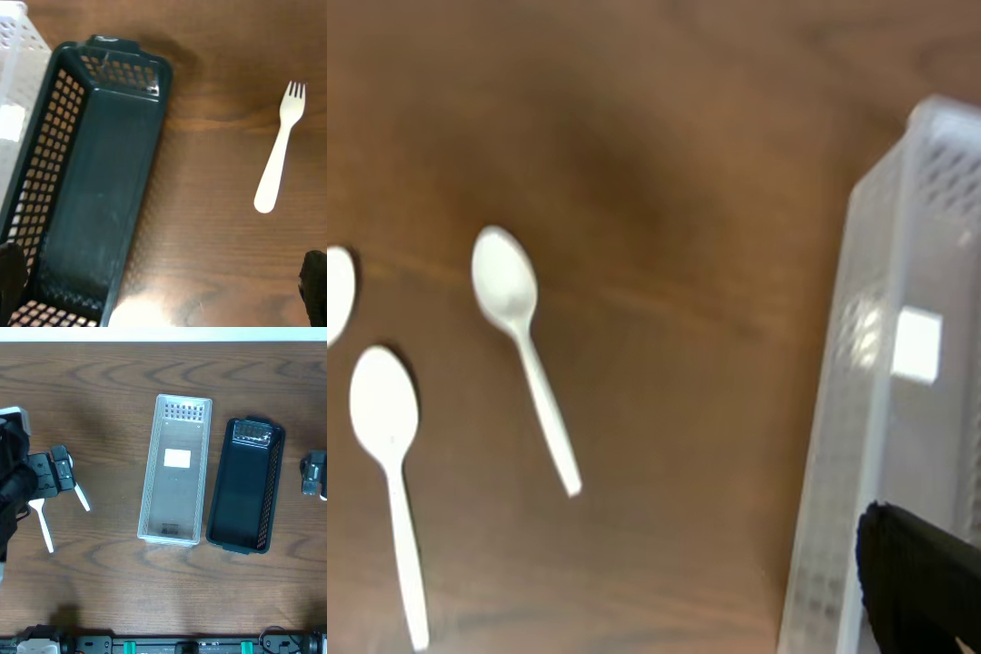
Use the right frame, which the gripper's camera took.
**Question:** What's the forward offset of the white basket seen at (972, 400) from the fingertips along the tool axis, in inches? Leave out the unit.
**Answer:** 10.4

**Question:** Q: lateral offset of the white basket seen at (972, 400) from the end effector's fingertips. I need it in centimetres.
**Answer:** 26.8 right

